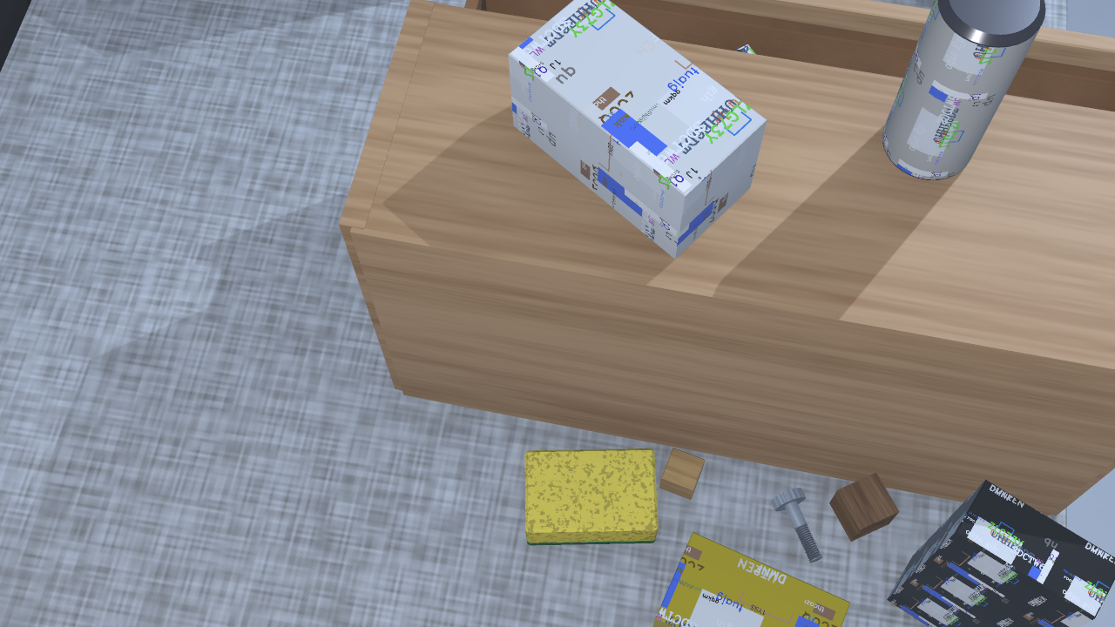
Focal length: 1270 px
1. What width must the gripper clear to close on the sponge at [591, 496]?
0.091 m
2. Camera distance of the can?
0.651 m
3. Please report the distance between the lens and the sponge at [591, 496].
0.885 m
